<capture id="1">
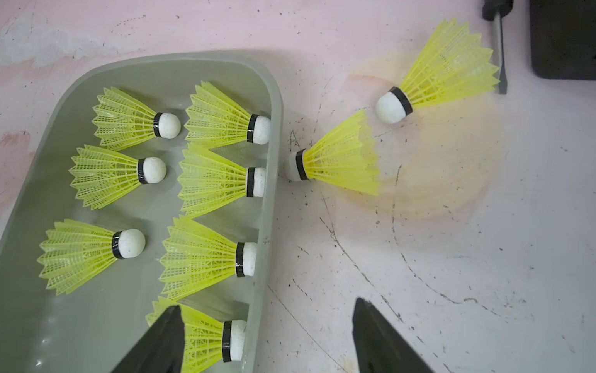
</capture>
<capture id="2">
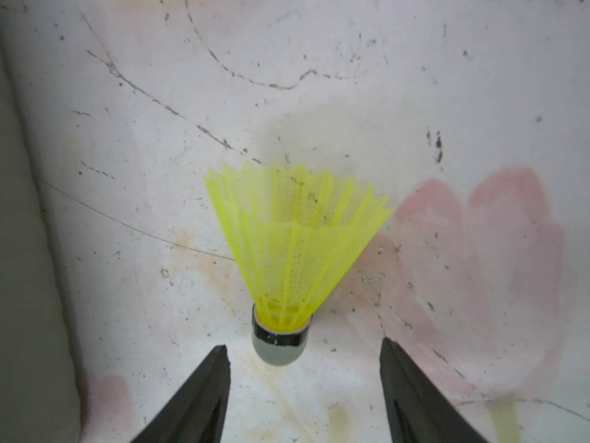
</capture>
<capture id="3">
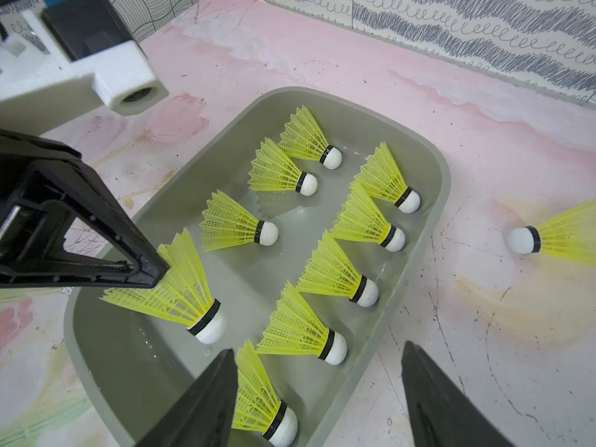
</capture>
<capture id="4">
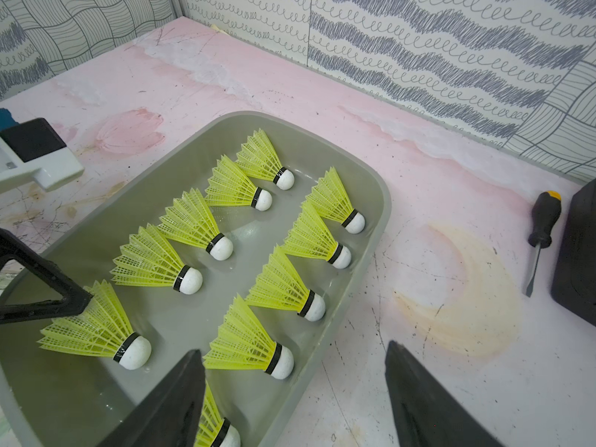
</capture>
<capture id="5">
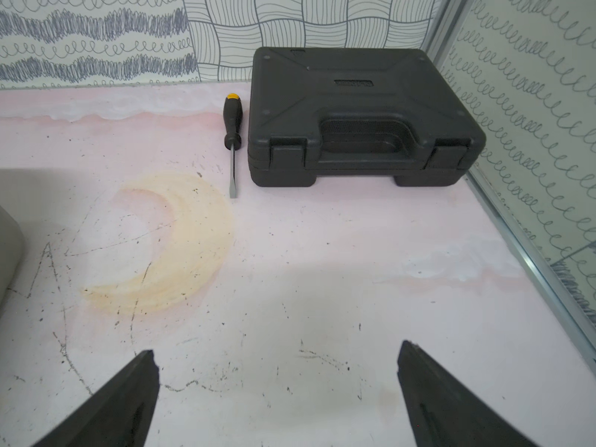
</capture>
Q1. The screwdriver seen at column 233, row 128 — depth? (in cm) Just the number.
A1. 30.0

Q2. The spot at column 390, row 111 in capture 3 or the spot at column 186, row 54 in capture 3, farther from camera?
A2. spot at column 186, row 54 in capture 3

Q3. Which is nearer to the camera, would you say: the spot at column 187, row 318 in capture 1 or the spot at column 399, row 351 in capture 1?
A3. spot at column 399, row 351 in capture 1

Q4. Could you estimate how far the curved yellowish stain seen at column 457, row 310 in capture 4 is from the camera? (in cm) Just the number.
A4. 28.2

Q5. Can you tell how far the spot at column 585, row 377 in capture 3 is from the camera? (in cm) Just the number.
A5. 20.2

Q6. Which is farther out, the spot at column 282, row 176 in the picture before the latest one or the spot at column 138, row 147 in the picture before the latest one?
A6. spot at column 138, row 147 in the picture before the latest one

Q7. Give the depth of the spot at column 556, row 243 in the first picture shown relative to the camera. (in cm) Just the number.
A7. 20.8

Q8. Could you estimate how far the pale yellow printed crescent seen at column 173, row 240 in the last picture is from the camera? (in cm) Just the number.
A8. 23.1

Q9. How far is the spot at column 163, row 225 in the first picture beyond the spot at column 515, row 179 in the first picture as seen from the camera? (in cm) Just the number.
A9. 3.3

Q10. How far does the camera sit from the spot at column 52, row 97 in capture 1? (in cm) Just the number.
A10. 33.7

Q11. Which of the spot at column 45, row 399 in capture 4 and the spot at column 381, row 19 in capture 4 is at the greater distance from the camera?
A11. spot at column 381, row 19 in capture 4

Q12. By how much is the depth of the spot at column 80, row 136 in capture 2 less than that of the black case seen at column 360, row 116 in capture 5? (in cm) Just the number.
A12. 11.9

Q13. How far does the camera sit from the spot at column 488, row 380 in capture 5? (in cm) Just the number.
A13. 19.7

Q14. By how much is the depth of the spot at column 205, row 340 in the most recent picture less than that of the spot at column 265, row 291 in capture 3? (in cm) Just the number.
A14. 9.1

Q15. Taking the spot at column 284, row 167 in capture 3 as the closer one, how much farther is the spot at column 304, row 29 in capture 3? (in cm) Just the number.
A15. 19.0

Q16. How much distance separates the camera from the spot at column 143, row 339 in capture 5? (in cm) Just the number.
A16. 18.4

